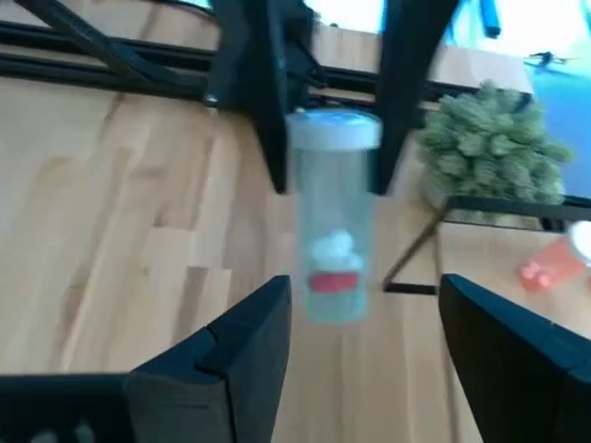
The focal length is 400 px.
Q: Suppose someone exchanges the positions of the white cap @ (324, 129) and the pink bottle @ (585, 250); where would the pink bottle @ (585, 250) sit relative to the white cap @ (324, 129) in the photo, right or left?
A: Left.
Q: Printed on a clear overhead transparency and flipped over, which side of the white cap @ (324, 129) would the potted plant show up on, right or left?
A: Left.
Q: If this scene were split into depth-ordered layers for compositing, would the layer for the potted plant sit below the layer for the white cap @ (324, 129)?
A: Yes.
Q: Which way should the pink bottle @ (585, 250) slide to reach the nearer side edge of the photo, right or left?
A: Right.
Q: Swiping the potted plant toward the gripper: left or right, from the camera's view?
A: Left.
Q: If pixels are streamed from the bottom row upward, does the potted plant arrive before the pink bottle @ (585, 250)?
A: No.
